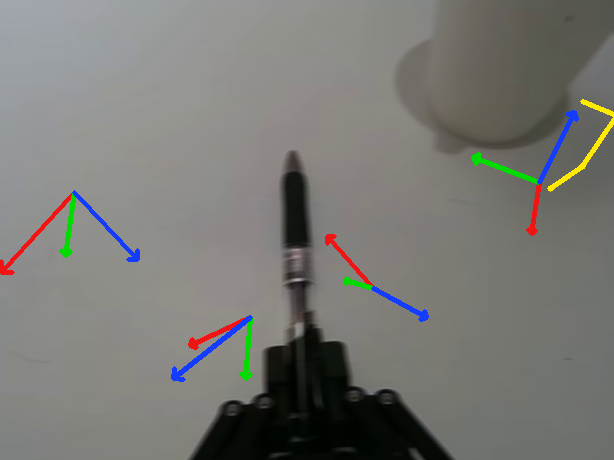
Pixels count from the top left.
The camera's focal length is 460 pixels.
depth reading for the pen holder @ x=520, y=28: 18 cm
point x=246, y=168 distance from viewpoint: 22 cm
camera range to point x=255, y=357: 19 cm
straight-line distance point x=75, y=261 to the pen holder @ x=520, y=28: 20 cm
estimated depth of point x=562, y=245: 21 cm
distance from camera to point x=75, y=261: 19 cm
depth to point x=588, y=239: 22 cm
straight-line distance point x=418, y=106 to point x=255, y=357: 15 cm
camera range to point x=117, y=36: 26 cm
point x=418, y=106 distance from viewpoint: 24 cm
